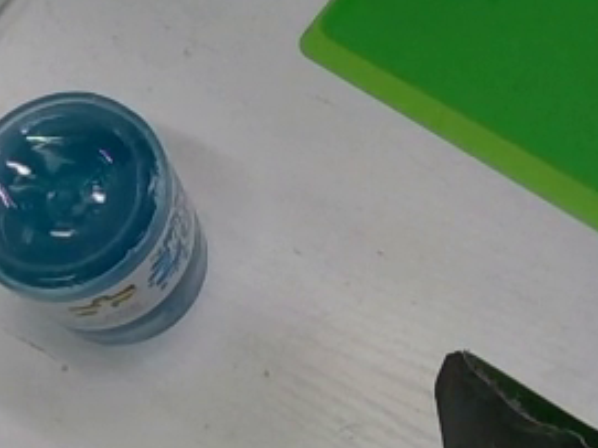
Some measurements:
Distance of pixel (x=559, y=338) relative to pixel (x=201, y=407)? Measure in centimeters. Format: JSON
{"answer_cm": 12.3}
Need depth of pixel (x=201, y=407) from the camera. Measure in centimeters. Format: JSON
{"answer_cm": 29.4}
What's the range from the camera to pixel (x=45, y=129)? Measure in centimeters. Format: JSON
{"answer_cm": 25.7}
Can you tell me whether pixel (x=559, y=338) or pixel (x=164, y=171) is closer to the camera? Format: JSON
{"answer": "pixel (x=164, y=171)"}
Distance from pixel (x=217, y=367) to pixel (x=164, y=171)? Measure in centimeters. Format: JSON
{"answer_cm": 8.2}
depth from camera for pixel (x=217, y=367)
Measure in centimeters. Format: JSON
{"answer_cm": 29.9}
